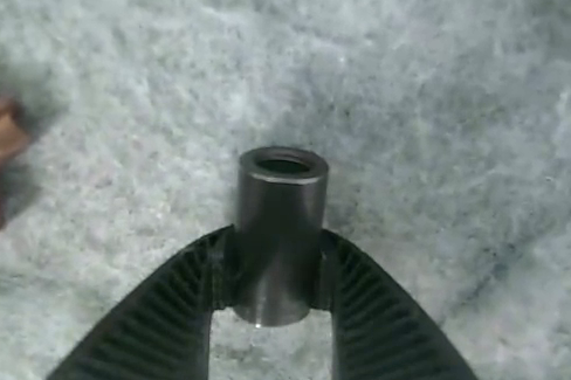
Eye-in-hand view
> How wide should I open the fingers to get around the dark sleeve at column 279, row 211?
1.7 cm
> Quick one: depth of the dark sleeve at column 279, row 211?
10.1 cm
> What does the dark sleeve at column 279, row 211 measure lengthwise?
3.7 cm
